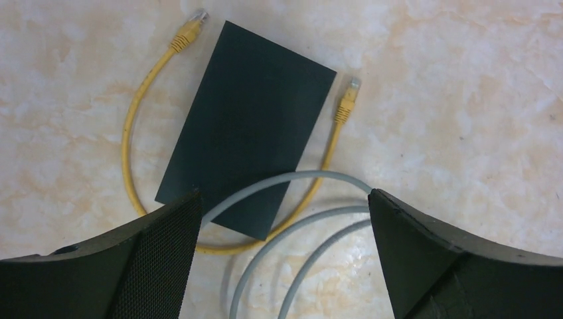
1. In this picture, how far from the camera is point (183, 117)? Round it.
0.26 meters
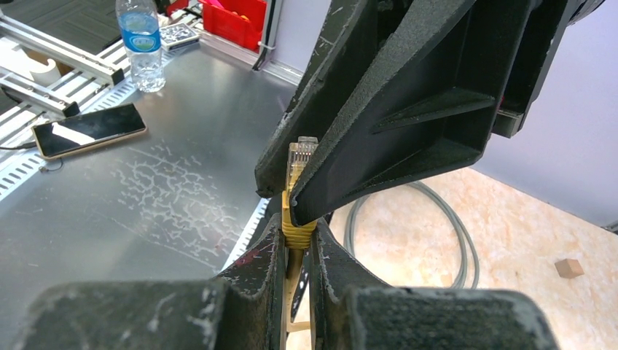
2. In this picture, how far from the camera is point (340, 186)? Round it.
0.10 meters
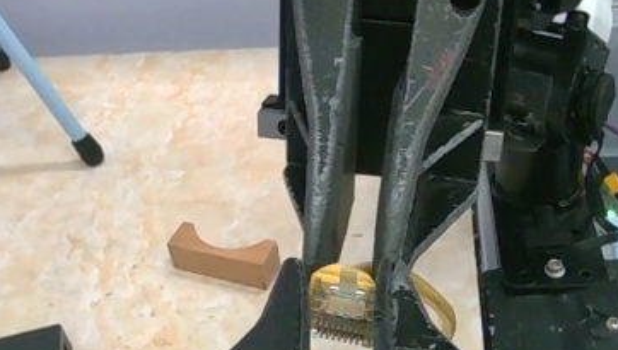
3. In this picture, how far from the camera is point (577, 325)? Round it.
0.46 meters
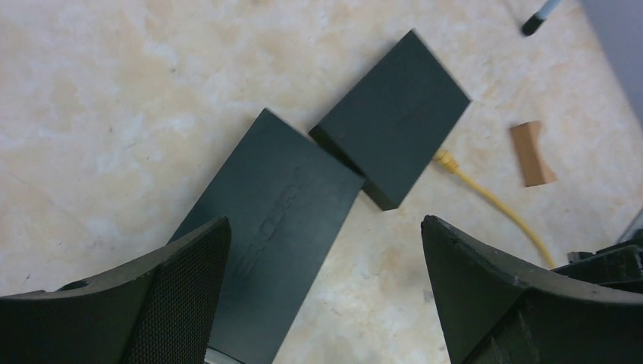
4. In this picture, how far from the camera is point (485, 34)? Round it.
0.42 meters
